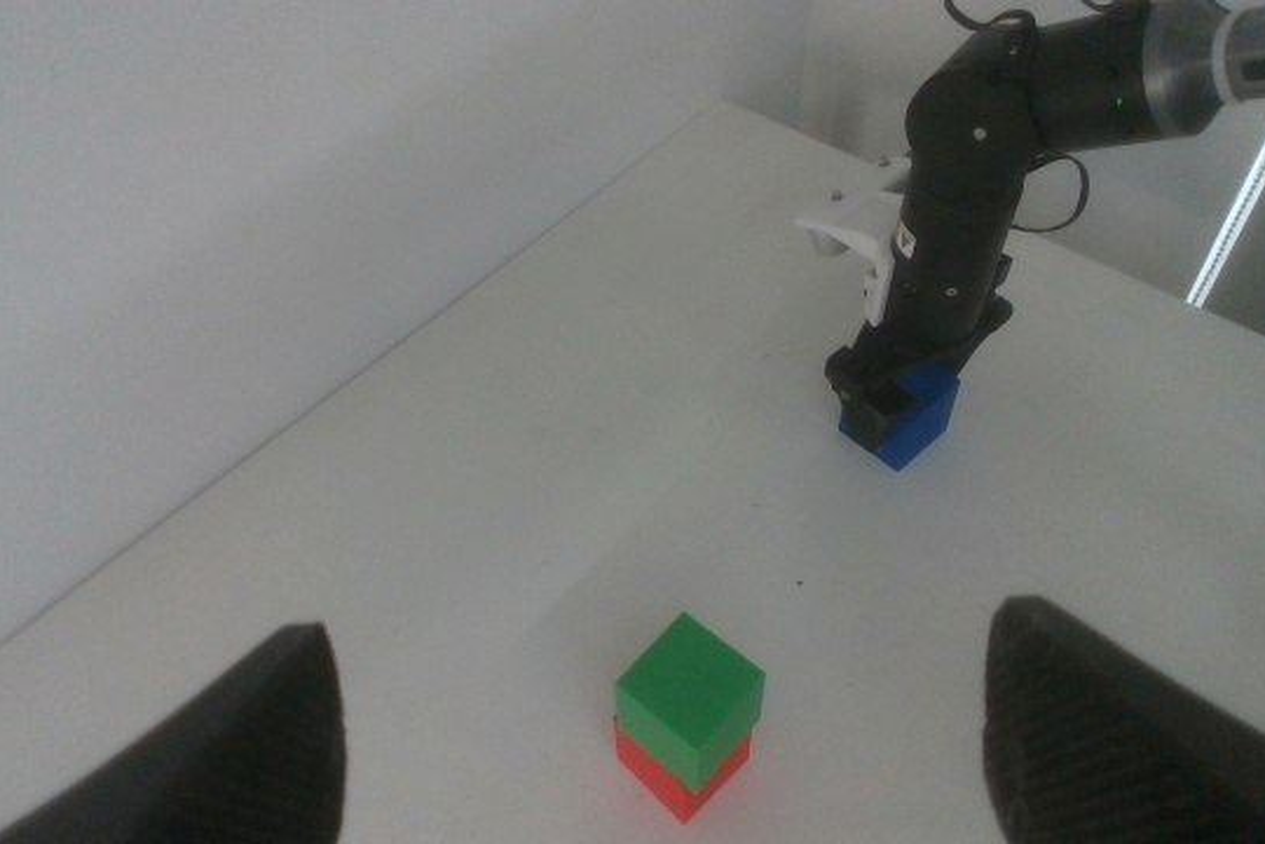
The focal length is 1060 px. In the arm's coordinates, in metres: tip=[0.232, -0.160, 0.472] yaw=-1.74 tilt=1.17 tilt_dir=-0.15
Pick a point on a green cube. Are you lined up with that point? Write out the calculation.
Green cube: pixel (689, 690)
Where the gripper would land if it went straight down: below the picture
Error right in the picture ≈ -0.005 m
Error up in the picture ≈ 0.190 m
Picture right, in the arm's axes = (cos(yaw), sin(yaw)) = (cos(-1.74), sin(-1.74)) = (-0.168, -0.986)
Picture up, in the arm's axes = (-sin(yaw), cos(yaw)) = (0.986, -0.168)
Move = error right × picture right + error up × picture up = -0.005 × (-0.168, -0.986) + 0.190 × (0.986, -0.168) = (0.188, -0.027) m
New position = tip + move = (0.232, -0.160) + (0.188, -0.027) = (0.420, -0.187) m
Distance to move = √(0.188² + (-0.027)²) = 0.190 m
Lined up (within 0.02 m)? 0.190 ≥ 0.02, so no
